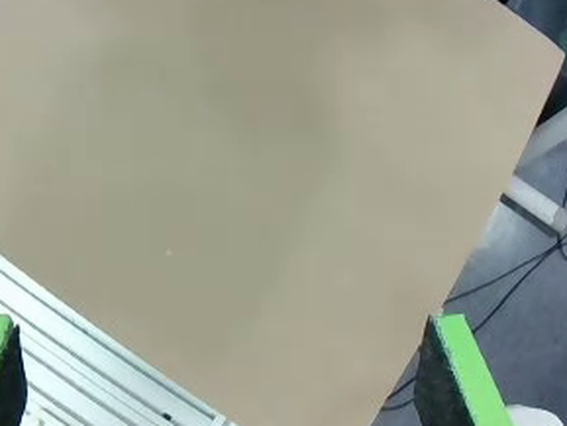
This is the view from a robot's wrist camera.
> Depth estimate for pixel (344, 146), please.
77.8 cm or so.
> How far does pixel (116, 40) sit from pixel (499, 130)?
~45.7 cm
> depth of pixel (116, 40)
I'd say 75.3 cm.
> what depth is pixel (67, 105) at
About 72.7 cm from the camera.
> Depth to pixel (499, 130), please.
It's about 82.1 cm away.
> Estimate how far from the lens pixel (206, 112) is.
About 75.5 cm from the camera.
> How far away does pixel (205, 144) sit from the point where this was shot?
74.7 cm, roughly.
